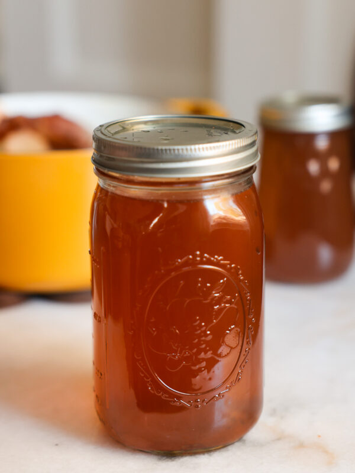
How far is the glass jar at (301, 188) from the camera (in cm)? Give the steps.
Edge pixels: (302, 94), (309, 282)
Physical span: about 25.1 cm
Span in the image = sqrt((309 - 302)^2 + (282 - 94)^2) = 188 px
Focal length: about 640 px
Depth = focal length * physical span / span in the image = 640 * 25.1 / 188 = 85.4 cm
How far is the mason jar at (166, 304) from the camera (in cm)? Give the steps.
Edge pixels: (177, 114), (175, 453)
Physical span: about 26.8 cm
Span in the image = sqrt((177 - 175)^2 + (453 - 114)^2) = 339 px
Depth = focal length * physical span / span in the image = 640 * 26.8 / 339 = 50.6 cm
